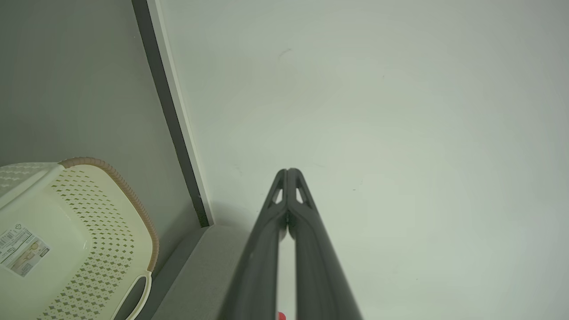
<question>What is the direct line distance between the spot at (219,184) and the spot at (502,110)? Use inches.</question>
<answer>30.2 in</answer>
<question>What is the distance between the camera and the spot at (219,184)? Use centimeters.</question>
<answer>71.8 cm</answer>
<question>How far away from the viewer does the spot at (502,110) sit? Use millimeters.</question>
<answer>441 mm</answer>
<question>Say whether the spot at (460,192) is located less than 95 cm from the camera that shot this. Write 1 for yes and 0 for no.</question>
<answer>1</answer>
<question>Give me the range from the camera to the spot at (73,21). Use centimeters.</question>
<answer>39.0 cm</answer>
